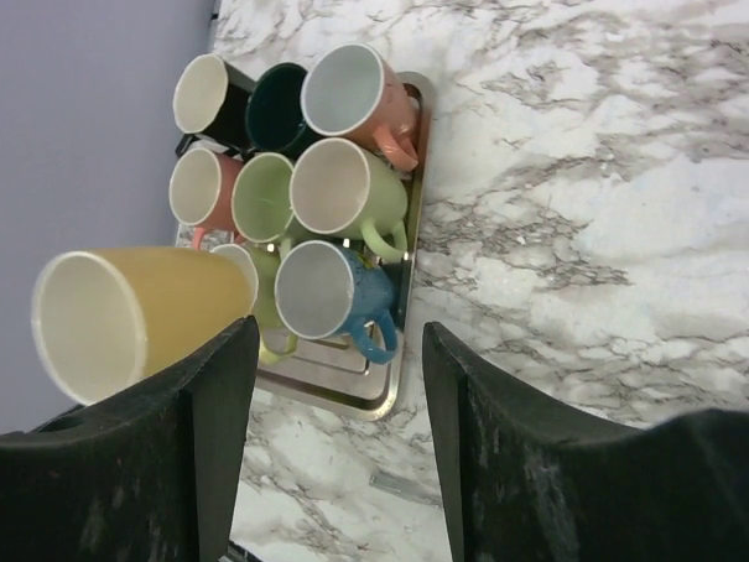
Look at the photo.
If the arm picks up the blue mug located at (x=332, y=291) and sets it down on the yellow mug located at (x=114, y=305), is its sideways motion in the image rightward?

no

If the blue mug located at (x=332, y=291) were nudged slightly to the left in the image, would the gap between it and the yellow mug located at (x=114, y=305) in the photo shrink?

yes

If the camera faces along -z, as in OpenGL, which would have the larger z coordinate, the yellow mug located at (x=114, y=305) or the blue mug located at (x=332, y=291)?

the yellow mug

Suppose a haze effect is added that grows stronger toward the bottom of the picture; which of the yellow mug located at (x=114, y=305) or the light green mug located at (x=346, y=193) looks hazier?

the yellow mug

